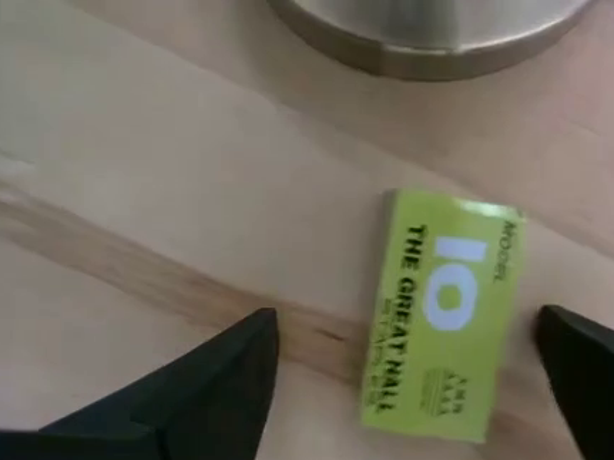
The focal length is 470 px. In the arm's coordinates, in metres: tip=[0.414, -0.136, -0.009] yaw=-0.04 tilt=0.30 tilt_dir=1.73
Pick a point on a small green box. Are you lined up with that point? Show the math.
Small green box: pixel (445, 321)
Going straight down, the gripper lands at: (422, 334)
Offset right in the image ≈ 0.004 m
Offset up in the image ≈ 0.005 m
Image right, in the arm's axes = (cos(yaw), sin(yaw)) = (cos(-0.04), sin(-0.04)) = (0.999, -0.040)
Image up, in the arm's axes = (-sin(yaw), cos(yaw)) = (0.040, 0.999)
Move = offset right × image right + offset up × image up = 0.004 × (0.999, -0.040) + 0.005 × (0.040, 0.999) = (0.004, 0.005) m
Goal = tip + move = (0.414, -0.136) + (0.004, 0.005) = (0.418, -0.131) m
Distance to move = √(0.004² + 0.005²) = 0.006 m
Lined up (within 0.02 m)? 0.006 < 0.02, so yes
